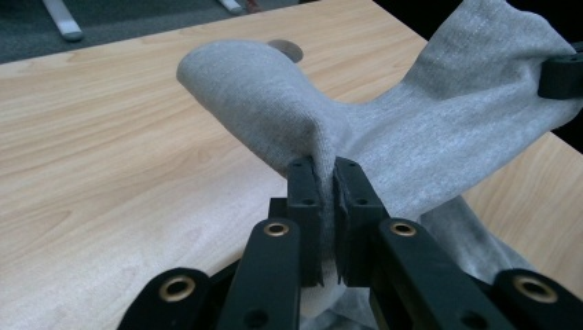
Find the distance between the grey garment @ column 413, row 138 and the camera. I need it in inches. Digits only.
5.2
Estimate depth: the surface at column 374, row 65. I need it in inches. Digits only.
16.0
Of the surface at column 15, row 211 and the surface at column 114, row 154, is the latter farther from the camera?
Yes.
In three-dimensional space, how far apart are the surface at column 374, row 65 and the grey garment @ column 413, row 138, in inches? Digits only.
12.1
What depth would a depth sensor at the camera report for the surface at column 296, row 211, in inches? Digits only.
3.0
If I'm looking through this camera, how far away is the surface at column 563, row 241, in inches? Digits only.
11.8
Quick one: depth of the surface at column 37, row 168, in inches? Digits only.
8.9
